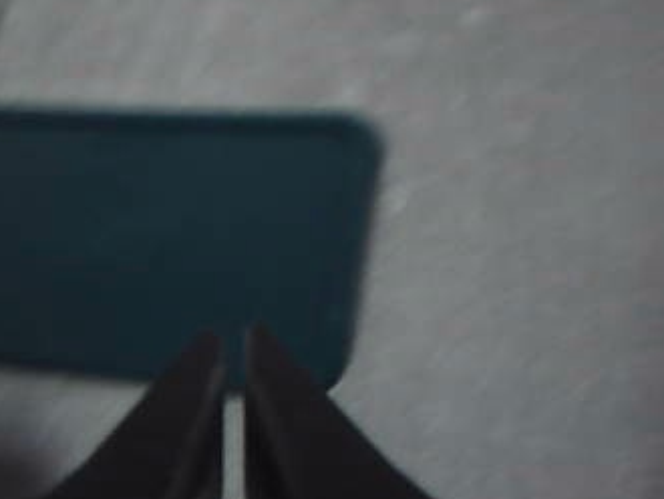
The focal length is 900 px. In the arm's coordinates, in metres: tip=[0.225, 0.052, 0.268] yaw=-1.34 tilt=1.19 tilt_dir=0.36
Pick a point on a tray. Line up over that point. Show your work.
Tray: at (111, 236)
Where the gripper would land: below the picture
Error right in the picture ~ -0.128 m
Error up in the picture ~ 0.228 m
Picture right, in the arm's axes = (cos(yaw), sin(yaw)) = (cos(-1.34), sin(-1.34)) = (0.229, -0.973)
Picture up, in the arm's axes = (-sin(yaw), cos(yaw)) = (0.973, 0.229)
Move = error right * picture right + error up * picture up = -0.128 * (0.229, -0.973) + 0.228 * (0.973, 0.229) = (0.193, 0.177) m
Target = tip + move = (0.225, 0.052) + (0.193, 0.177) = (0.418, 0.229) m
Length of the move = sqrt(0.193**2 + 0.177**2) = 0.262 m
Lined up before the move (within 0.02 m)? 0.262 >= 0.02, so no
